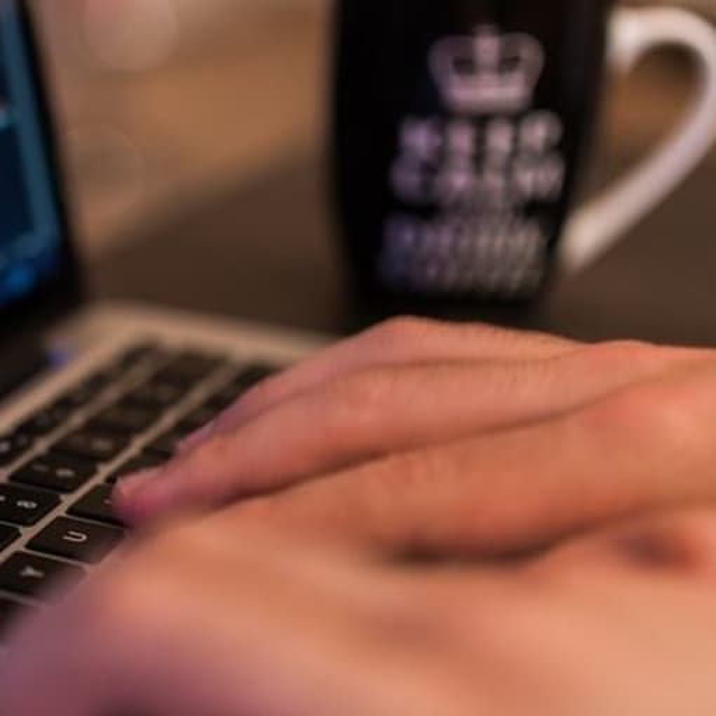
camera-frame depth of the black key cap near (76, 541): 32.0 centimetres
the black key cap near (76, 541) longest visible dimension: 1.5 centimetres
